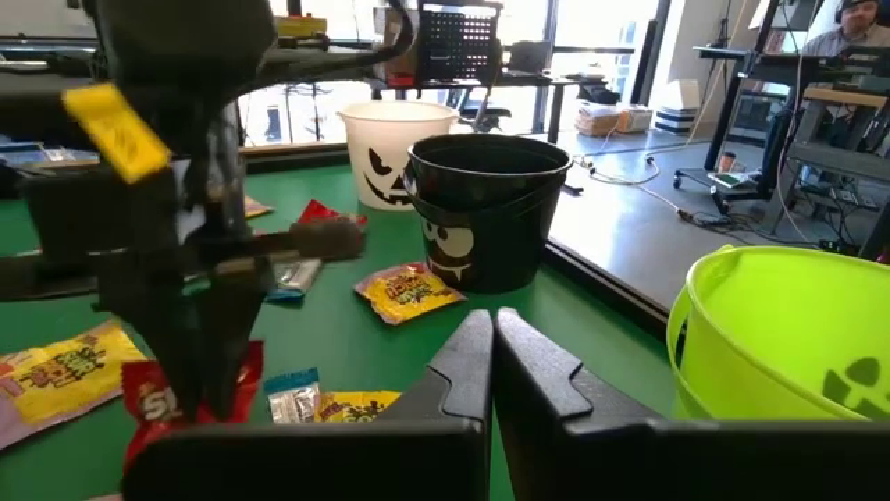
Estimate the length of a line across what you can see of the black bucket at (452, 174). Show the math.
Actual size ≈ 12.1 cm
Edges: (415, 172), (563, 172)
Size in the image = 563 − 415 = 148 px
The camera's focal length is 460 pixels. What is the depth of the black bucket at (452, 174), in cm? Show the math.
Depth = focal length × actual size / size in the image = 460 × 12.1 / 148 = 37.6 cm
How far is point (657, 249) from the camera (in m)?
2.541
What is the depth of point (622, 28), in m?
4.442
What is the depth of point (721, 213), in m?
3.082
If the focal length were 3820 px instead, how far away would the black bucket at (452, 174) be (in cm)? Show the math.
Depth = focal length × actual size / size in the image = 3820 × 12.1 / 148 = 312.3 cm
